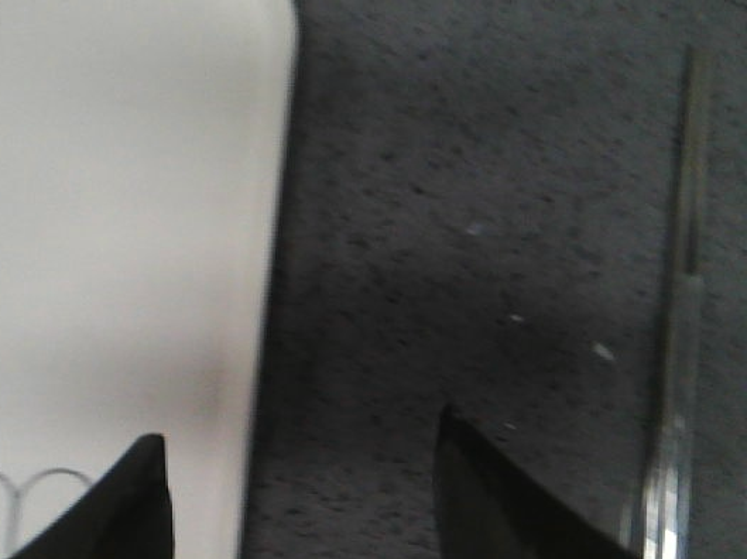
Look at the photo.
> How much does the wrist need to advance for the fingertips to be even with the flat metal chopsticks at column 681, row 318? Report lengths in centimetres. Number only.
10.8
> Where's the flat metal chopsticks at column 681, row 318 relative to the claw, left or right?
right
